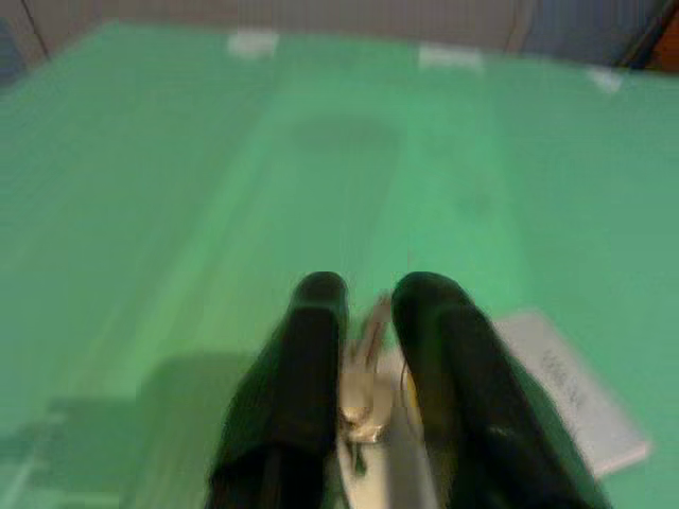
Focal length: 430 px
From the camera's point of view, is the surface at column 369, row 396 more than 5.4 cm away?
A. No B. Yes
B
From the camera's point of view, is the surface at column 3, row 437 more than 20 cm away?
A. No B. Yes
A
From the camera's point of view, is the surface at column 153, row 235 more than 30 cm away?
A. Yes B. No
B
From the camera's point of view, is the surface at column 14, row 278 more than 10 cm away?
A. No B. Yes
B
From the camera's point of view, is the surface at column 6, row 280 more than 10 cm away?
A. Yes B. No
A
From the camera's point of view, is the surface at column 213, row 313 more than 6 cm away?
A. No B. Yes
B
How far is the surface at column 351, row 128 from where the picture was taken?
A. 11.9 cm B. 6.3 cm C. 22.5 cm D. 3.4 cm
C
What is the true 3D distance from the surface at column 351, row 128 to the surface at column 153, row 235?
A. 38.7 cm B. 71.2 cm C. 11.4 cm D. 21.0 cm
C
